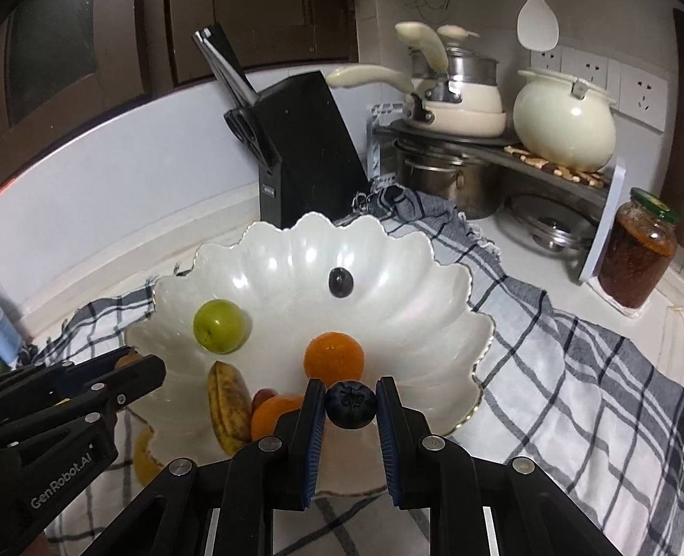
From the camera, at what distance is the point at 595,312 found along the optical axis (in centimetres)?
27.1

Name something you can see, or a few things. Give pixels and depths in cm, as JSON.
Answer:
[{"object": "white scalloped bowl", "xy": [418, 314], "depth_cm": 26.3}, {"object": "blueberry", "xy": [351, 405], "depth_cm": 11.2}, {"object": "green apple", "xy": [219, 331], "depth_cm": 23.9}, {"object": "dark grape", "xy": [340, 282], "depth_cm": 29.9}, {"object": "brownish banana-like fruit", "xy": [228, 406], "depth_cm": 18.3}]

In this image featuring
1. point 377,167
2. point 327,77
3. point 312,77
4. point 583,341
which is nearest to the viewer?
point 583,341

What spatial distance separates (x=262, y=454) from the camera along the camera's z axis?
0.07 meters

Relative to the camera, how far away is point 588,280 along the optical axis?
30.9 centimetres

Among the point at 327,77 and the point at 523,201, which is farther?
the point at 523,201

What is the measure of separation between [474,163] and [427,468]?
0.43 meters

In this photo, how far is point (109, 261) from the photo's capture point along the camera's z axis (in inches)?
14.67

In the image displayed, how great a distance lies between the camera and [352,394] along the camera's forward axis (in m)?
0.12

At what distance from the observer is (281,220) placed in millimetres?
411

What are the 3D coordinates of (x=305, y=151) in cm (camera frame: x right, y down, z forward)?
(-4.9, -16.9, 37.3)

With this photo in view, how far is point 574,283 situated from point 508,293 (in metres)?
0.14

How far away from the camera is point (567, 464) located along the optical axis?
0.15 meters

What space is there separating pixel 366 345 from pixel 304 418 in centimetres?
18.0

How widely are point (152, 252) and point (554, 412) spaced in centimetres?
55.6

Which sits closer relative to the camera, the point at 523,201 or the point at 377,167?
the point at 523,201

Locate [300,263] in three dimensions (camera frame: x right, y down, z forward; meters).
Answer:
(-0.045, -0.016, 0.324)

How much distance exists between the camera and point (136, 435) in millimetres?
195
